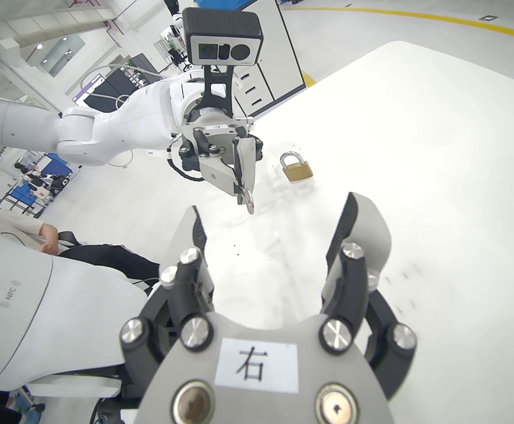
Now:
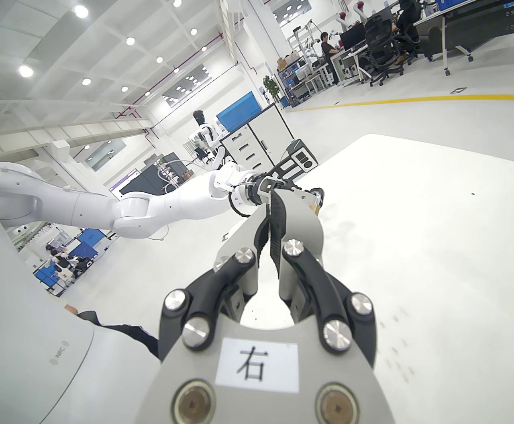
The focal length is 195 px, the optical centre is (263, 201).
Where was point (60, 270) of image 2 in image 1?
[35, 188]
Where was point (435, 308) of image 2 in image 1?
[455, 267]
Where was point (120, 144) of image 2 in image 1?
[78, 42]
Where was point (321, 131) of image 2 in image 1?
[327, 41]
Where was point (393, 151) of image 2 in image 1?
[429, 65]
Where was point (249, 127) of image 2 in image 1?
hidden
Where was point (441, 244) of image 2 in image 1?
[476, 191]
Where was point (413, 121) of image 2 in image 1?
[433, 43]
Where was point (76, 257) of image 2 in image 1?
[50, 176]
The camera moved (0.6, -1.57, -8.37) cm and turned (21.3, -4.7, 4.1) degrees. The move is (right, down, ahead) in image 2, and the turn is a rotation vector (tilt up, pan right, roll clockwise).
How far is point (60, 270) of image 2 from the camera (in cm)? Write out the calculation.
In image 1: (35, 188)
Lens distortion: too large to triangulate
Depth by eye ≈ 376.3 cm
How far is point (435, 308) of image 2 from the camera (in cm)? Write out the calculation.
In image 1: (455, 267)
Lens distortion: too large to triangulate
Depth by eye ≈ 21.4 cm
